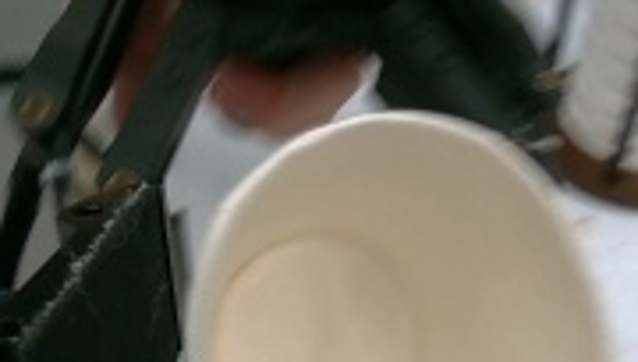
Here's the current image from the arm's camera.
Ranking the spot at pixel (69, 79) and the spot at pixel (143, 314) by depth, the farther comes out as the spot at pixel (69, 79).
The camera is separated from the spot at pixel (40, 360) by 7 cm.
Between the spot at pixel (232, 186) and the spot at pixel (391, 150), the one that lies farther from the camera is the spot at pixel (232, 186).
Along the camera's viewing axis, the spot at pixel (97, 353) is 9 cm out.
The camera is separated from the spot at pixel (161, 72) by 17 cm.
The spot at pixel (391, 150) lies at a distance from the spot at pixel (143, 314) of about 5 cm.
